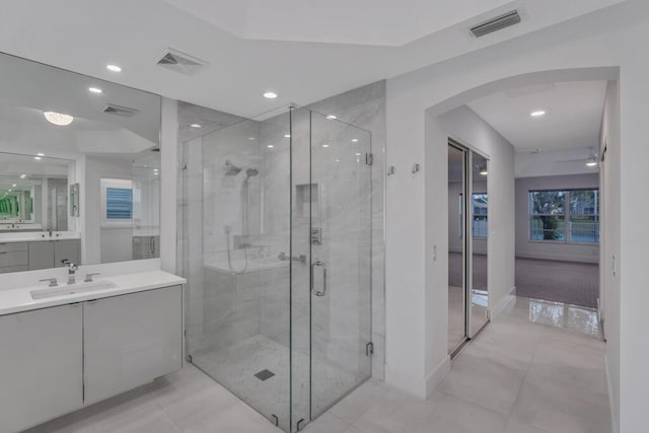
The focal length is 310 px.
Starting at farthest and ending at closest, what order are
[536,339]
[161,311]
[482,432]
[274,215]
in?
[536,339]
[274,215]
[161,311]
[482,432]

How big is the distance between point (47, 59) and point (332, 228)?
243 centimetres

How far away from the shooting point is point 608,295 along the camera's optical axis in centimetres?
263

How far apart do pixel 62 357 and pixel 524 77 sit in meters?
3.54

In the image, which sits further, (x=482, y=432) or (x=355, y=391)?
(x=355, y=391)

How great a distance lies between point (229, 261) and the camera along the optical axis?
129 inches

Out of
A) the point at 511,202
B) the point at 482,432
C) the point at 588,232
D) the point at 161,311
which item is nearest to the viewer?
the point at 482,432

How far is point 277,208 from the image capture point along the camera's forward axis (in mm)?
3000

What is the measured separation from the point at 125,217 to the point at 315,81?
2.09 m

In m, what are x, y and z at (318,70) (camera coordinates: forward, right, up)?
(2.43, -0.04, 1.14)

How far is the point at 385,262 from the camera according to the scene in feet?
8.78

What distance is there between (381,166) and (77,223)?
2604 mm

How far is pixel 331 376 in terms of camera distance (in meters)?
2.61

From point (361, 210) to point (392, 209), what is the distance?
0.28 metres

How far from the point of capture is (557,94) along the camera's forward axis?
10.6 feet

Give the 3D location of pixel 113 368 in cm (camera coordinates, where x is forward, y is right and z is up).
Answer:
(224, -152, -109)

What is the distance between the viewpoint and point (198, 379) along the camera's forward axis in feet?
8.95

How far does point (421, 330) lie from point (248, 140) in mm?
2392

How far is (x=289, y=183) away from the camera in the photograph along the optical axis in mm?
2598

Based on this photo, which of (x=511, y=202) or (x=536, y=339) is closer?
(x=536, y=339)

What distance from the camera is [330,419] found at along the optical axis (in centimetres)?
219

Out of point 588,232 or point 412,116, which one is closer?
point 412,116

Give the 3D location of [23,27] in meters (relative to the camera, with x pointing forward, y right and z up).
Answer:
(1.83, -1.77, 1.11)
